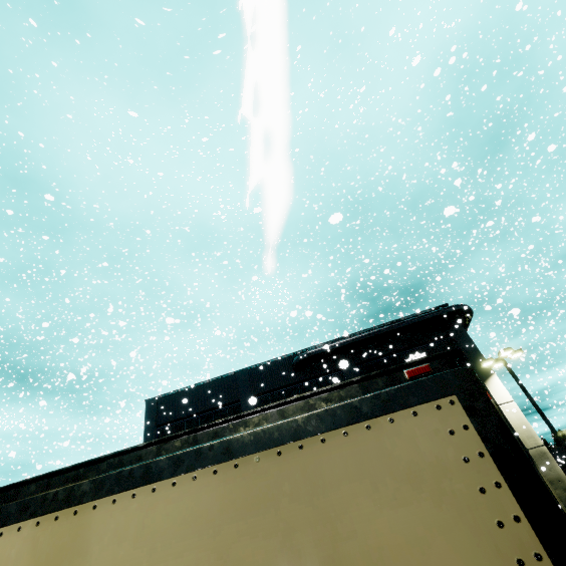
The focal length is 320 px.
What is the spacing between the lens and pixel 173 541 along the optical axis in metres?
1.53

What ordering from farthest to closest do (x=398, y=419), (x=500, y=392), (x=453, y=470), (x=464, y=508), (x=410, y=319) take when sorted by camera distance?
(x=410, y=319) → (x=500, y=392) → (x=398, y=419) → (x=453, y=470) → (x=464, y=508)

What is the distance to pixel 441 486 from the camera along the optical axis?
1.42m

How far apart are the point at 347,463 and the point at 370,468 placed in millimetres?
108

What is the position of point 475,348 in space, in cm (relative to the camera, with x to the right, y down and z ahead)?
(1292, 466, 2197)

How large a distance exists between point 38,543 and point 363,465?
181 cm

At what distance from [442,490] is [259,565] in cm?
88

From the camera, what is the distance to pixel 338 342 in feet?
77.0

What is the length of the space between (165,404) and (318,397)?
27.1 metres

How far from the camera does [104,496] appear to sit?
5.65ft

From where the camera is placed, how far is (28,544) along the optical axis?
1.68 meters

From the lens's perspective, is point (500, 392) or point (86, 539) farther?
point (500, 392)

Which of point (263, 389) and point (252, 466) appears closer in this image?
point (252, 466)

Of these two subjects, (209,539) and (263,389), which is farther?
(263,389)

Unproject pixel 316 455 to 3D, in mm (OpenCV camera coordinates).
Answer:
(168, 888, 1607)

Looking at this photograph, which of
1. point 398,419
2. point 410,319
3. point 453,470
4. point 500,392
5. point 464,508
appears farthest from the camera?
point 410,319

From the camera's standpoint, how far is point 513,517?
130 cm

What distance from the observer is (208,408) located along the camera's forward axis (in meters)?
24.2

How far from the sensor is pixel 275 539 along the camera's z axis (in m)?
1.44

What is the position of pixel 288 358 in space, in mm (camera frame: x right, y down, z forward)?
(393, 6207, 25092)

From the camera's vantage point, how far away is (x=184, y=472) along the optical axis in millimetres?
1698

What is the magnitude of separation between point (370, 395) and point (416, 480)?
1.35 ft

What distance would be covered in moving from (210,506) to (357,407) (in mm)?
901
